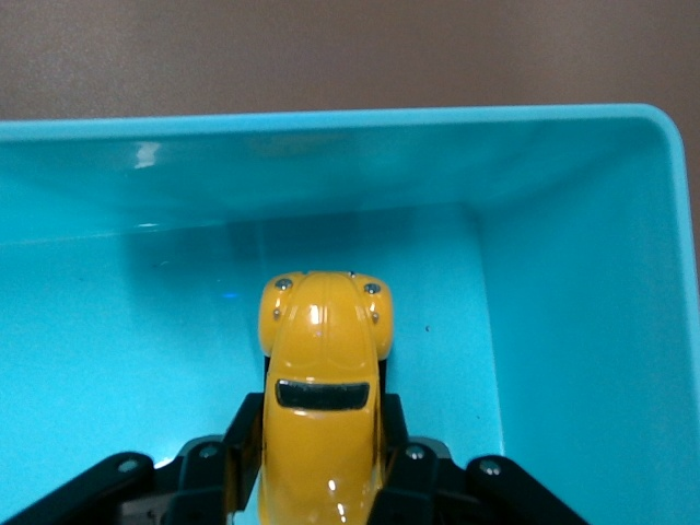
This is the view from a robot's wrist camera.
How far back from the lens is the yellow beetle car at [323, 406], in centimetres? Digits only.
13.5
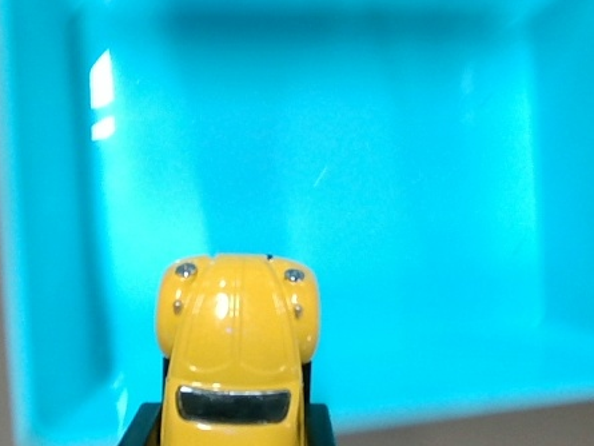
How far back from the lens is the open bin at [586, 190], in centimetres? Digits only.
33.2
